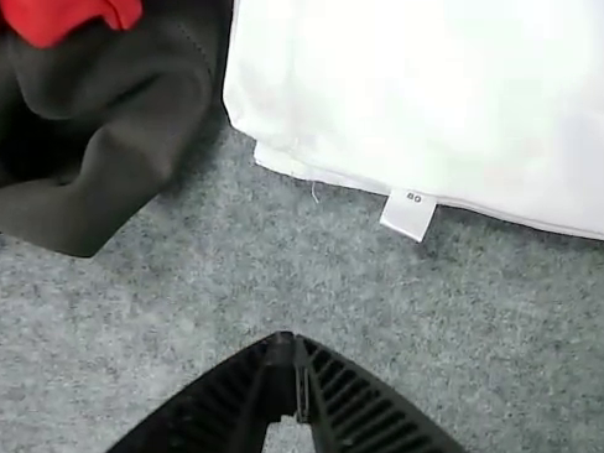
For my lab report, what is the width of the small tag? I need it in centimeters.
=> 1.6 centimetres
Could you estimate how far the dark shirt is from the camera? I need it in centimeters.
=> 17.5 centimetres
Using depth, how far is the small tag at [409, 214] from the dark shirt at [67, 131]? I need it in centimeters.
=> 11.1 centimetres
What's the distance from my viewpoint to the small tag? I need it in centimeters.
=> 18.6 centimetres
